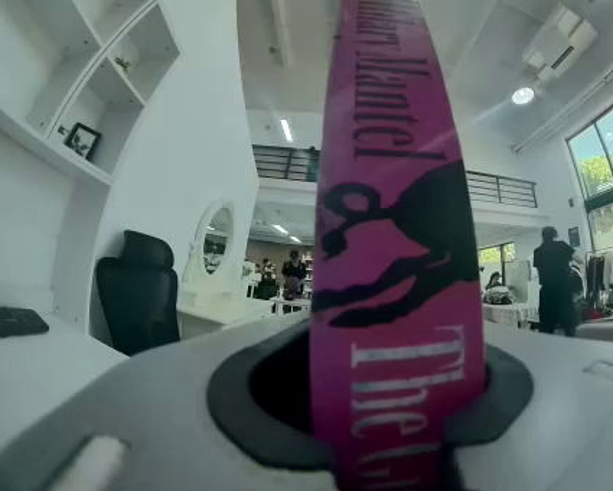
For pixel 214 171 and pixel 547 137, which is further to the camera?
pixel 547 137

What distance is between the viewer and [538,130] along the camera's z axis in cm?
282.6

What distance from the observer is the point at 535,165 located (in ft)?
10.892

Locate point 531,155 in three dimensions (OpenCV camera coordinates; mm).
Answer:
(5812, -2176, 3435)

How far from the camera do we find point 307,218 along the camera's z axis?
196.96 inches

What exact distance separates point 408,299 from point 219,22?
74.77 inches

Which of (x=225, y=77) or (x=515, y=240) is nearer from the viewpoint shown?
(x=225, y=77)

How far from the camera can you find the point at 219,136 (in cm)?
159.0

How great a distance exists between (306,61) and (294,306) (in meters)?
4.941

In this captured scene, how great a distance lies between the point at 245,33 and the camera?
3030 millimetres

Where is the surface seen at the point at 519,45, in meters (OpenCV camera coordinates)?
(3.620, -3.495, 1.607)

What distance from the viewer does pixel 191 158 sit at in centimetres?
133.6

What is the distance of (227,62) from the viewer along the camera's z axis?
52.11 inches

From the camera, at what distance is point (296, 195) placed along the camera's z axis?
439.4 centimetres

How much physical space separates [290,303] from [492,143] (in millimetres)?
6221

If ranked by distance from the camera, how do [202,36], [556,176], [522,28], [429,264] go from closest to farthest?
1. [429,264]
2. [202,36]
3. [522,28]
4. [556,176]

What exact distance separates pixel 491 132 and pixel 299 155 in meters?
4.875

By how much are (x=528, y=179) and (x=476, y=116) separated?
2128 millimetres

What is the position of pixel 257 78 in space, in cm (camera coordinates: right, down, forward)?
(-127.5, -354.7, 402.3)

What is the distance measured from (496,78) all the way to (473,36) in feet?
3.626

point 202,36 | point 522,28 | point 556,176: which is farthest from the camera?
point 556,176

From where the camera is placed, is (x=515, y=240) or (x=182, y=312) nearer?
(x=182, y=312)

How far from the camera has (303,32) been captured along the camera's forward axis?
2.888 metres
